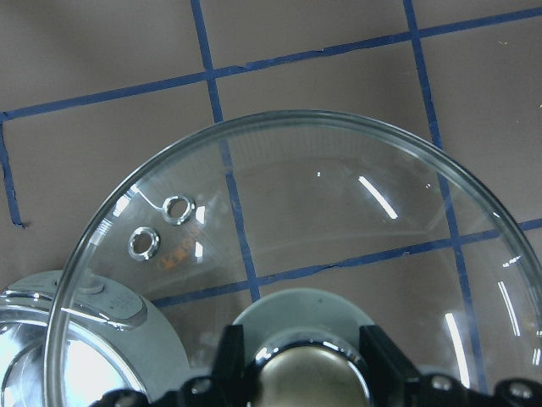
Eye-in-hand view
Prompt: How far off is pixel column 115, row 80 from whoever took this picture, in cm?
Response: 43.5 centimetres

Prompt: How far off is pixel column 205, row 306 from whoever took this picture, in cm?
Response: 43.1 centimetres

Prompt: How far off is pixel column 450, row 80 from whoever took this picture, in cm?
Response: 44.3 centimetres

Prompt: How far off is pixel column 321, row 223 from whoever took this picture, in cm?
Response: 42.2 centimetres

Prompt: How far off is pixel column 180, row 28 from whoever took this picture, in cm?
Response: 43.7 centimetres

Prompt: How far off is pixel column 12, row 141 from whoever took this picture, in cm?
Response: 43.2 centimetres

